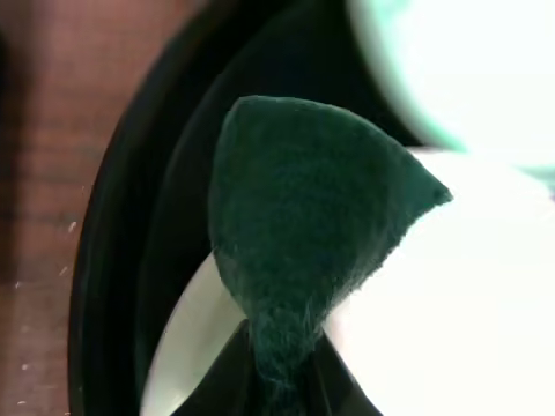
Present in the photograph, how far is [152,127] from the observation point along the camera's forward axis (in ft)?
0.431

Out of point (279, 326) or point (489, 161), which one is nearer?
point (279, 326)

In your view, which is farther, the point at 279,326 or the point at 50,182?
the point at 50,182

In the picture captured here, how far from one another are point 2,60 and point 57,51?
1.8cm

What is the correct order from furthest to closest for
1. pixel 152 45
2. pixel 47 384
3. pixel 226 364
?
pixel 152 45 > pixel 47 384 > pixel 226 364

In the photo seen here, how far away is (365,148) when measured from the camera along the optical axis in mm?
92

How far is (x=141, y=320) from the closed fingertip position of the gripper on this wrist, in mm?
57

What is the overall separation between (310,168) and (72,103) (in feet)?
0.329

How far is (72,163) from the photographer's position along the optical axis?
13.4 centimetres

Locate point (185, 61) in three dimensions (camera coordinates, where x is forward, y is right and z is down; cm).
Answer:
(13.5, -3.3, -5.3)

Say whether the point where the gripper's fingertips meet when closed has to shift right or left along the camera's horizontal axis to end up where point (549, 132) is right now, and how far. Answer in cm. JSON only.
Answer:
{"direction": "right", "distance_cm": 11.4}

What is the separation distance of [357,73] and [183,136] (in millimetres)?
76

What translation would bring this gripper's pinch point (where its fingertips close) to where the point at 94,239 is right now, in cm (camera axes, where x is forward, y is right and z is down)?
(2.9, -6.0, -2.3)

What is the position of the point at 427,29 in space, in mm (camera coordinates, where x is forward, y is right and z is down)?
(148, 60, -71)

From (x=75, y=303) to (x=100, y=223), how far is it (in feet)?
0.092

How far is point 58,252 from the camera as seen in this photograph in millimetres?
129

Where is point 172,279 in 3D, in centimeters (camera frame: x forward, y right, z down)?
(13.2, -3.7, 2.5)

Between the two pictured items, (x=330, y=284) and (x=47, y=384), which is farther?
(x=47, y=384)

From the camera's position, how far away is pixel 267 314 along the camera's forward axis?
3.06 inches

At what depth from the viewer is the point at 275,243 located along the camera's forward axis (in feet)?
0.278

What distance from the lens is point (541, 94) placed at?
6.15 inches

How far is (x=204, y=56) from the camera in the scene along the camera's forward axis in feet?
0.457

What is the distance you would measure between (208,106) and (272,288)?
85 millimetres

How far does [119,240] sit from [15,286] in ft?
0.122

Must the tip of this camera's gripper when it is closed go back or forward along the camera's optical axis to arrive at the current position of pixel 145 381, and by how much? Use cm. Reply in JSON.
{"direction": "forward", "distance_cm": 3.1}

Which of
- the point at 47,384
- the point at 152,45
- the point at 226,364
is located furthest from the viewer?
the point at 152,45

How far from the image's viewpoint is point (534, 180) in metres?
0.150
